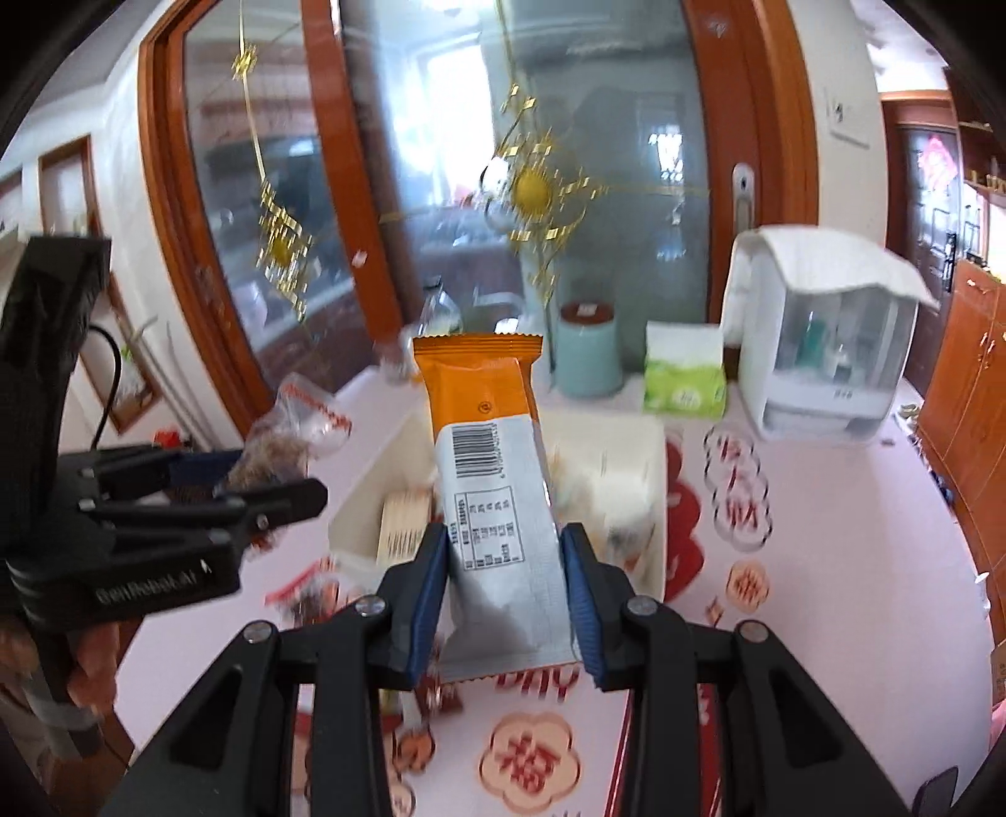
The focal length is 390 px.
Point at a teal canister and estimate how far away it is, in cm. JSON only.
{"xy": [588, 367], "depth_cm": 57.7}
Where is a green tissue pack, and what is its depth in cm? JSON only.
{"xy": [686, 378], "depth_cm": 51.4}
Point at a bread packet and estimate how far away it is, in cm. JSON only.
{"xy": [508, 580], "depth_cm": 10.3}
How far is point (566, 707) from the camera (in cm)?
25.6
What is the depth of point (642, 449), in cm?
42.7
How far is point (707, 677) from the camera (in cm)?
6.1
